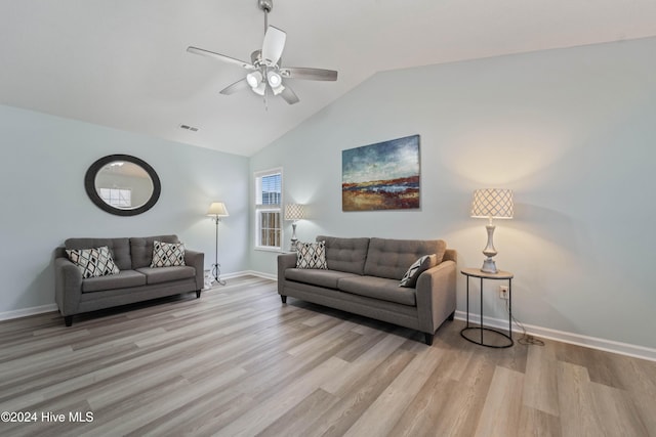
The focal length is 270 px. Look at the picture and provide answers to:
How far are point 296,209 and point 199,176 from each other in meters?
1.99

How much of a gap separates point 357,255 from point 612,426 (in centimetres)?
255

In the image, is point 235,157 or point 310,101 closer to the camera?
point 310,101

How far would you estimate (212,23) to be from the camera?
2557mm

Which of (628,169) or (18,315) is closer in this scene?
(628,169)

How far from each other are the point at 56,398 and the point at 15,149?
320 cm

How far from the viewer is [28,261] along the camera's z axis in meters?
3.29

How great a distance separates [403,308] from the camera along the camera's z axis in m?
2.63

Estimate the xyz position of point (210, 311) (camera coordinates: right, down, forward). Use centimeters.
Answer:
(-149, 118, 339)

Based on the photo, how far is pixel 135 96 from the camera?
3355mm

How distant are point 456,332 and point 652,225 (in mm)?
1867

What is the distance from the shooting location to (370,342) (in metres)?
2.57

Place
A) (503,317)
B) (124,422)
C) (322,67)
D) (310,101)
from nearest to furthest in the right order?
(124,422)
(503,317)
(322,67)
(310,101)

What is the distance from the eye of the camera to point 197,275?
397cm

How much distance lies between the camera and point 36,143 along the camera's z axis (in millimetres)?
3348

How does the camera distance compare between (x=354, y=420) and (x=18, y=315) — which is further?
(x=18, y=315)

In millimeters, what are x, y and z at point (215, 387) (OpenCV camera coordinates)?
(-781, 1176, 1857)

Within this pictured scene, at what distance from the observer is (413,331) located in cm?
286

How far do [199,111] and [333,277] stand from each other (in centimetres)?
304

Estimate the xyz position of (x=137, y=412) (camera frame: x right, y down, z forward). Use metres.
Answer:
(-1.14, 1.17, 1.61)

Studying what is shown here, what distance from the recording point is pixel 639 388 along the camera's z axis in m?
1.85

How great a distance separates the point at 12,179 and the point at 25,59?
148 cm

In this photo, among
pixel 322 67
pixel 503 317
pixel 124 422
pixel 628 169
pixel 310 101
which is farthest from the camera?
pixel 310 101
